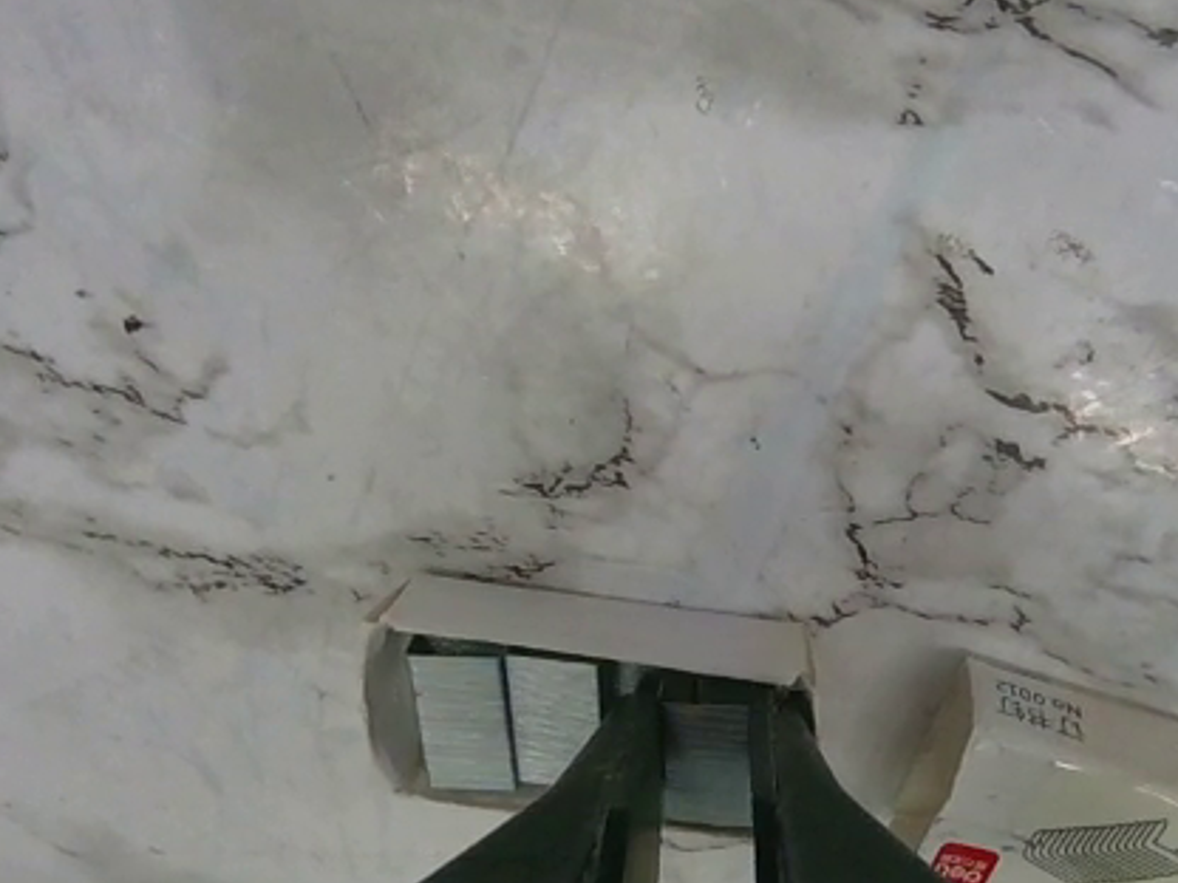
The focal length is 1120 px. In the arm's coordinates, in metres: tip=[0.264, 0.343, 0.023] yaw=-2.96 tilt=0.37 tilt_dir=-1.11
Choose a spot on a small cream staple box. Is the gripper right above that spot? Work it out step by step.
Small cream staple box: pixel (1060, 799)
Where the gripper would land: (709, 718)
Gap right in the image ≈ 0.046 m
Gap up in the image ≈ -0.005 m
Image right, in the arm's axes = (cos(yaw), sin(yaw)) = (cos(-2.96), sin(-2.96)) = (-0.984, -0.181)
Image up, in the arm's axes = (-sin(yaw), cos(yaw)) = (0.181, -0.984)
Move = gap right * image right + gap up * image up = 0.046 * (-0.984, -0.181) + (-0.005) * (0.181, -0.984) = (-0.046, -0.003) m
Goal = tip + move = (0.264, 0.343) + (-0.046, -0.003) = (0.218, 0.340) m
Distance to move = sqrt((-0.046)^2 + (-0.003)^2) = 0.046 m
Lined up (within 0.02 m)? 0.046 >= 0.02, so no
